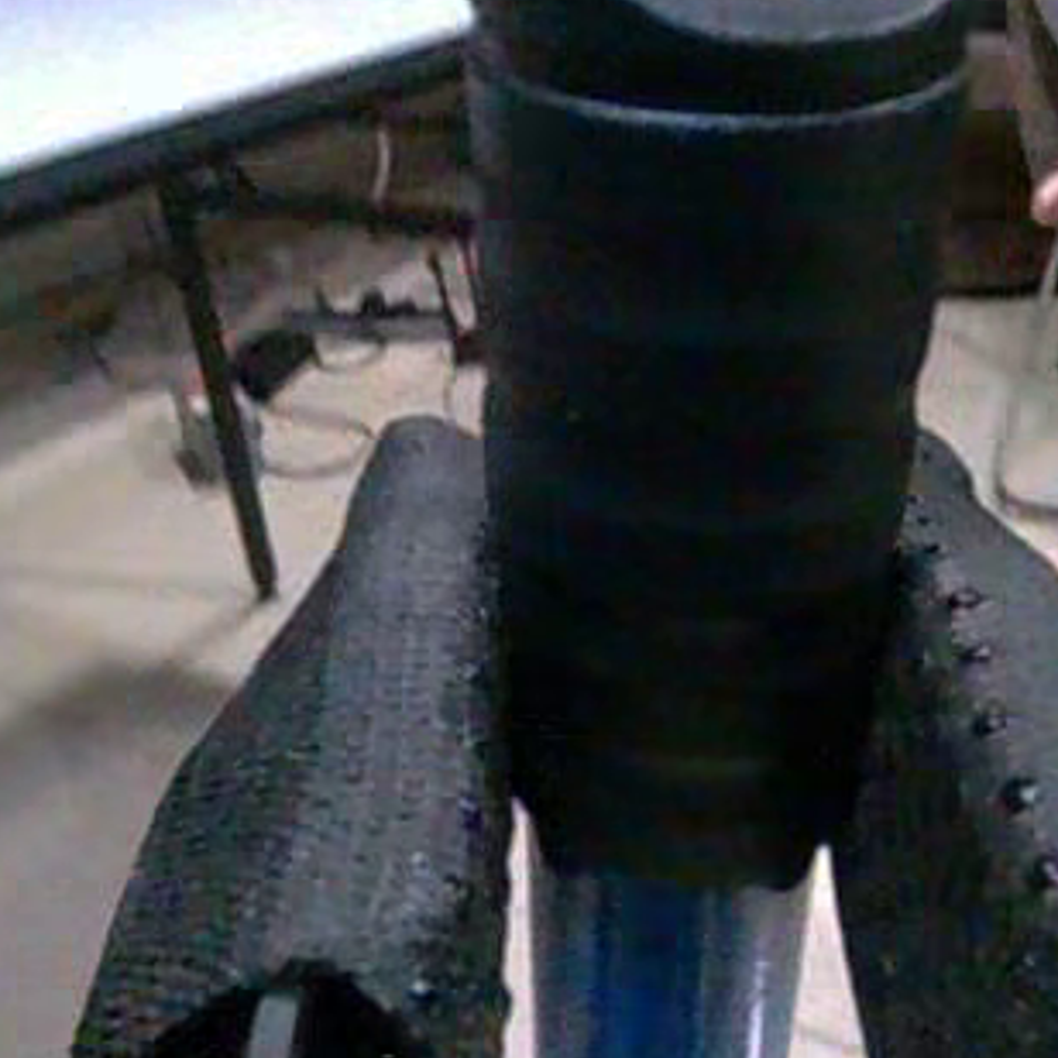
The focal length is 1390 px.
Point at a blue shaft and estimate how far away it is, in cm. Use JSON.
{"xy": [661, 984], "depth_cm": 9.1}
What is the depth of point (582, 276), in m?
0.07
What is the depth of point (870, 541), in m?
0.07
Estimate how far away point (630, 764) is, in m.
0.08
